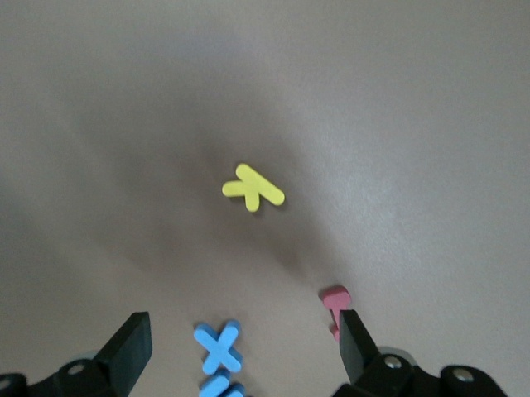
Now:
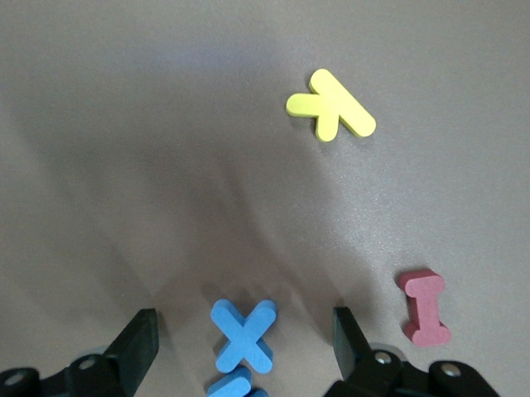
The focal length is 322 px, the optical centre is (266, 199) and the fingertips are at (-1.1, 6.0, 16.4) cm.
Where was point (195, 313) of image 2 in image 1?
[182, 336]
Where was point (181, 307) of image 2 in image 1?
[173, 332]
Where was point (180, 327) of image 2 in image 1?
[174, 346]
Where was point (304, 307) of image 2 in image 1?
[259, 322]
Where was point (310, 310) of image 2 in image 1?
[264, 324]
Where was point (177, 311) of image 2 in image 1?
[168, 335]
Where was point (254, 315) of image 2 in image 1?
[224, 332]
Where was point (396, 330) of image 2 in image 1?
[327, 333]
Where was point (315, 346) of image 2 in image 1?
[272, 349]
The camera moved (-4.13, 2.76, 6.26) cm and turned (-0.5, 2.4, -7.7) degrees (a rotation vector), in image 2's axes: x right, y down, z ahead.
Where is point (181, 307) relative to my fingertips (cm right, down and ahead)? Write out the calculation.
In image 1: (173, 332)
Lens distortion: small
With the camera's turn undone = (173, 332) rotated by (0.5, -2.4, 7.7) degrees = (141, 316)
Shift in x = 141 - 181 = -40 px
Pixels from centre = 141 - 266 = -125 px
Depth = (focal length · move right - pixels from centre · move ahead) / shift = (322 · (-4.13) - (-125) · 6.26) / (-40) = (-1329.86 - (-782.5)) / (-40) = -547.36 / (-40) = 13.7 cm
Right of the camera = (x - centre x) · depth / focal length = (181 - 266) · 13.7 / 322 = -3.6 cm
Down from the camera = (y - centre y) · depth / focal length = (307 - 199) · 13.7 / 322 = 4.6 cm
Offset = (right, down, depth) - fingertips = (-3.6, 4.6, 13.7) - (-1.1, 6.0, 16.4) = (-2.5, -1.4, -2.7) cm
Between the fingers? maybe
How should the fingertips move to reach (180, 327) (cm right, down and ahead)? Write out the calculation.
In image 1: (174, 346)
Lens distortion: small
With the camera's turn undone = (174, 346) rotated by (0.5, -2.4, 7.7) degrees = (141, 330)
Shift in x = 141 - 180 = -39 px
Pixels from centre = 141 - 266 = -125 px
Depth = (focal length · move right - pixels from centre · move ahead) / shift = (322 · (-4.13) - (-125) · 6.26) / (-39) = (-1329.86 - (-782.5)) / (-39) = -547.36 / (-39) = 14.0 cm
Right of the camera = (x - centre x) · depth / focal length = (180 - 266) · 14.0 / 322 = -3.7 cm
Down from the camera = (y - centre y) · depth / focal length = (327 - 199) · 14.0 / 322 = 5.6 cm
Offset = (right, down, depth) - fingertips = (-3.7, 5.6, 14.0) - (-1.1, 6.0, 16.4) = (-2.6, -0.4, -2.4) cm
Between the fingers? maybe
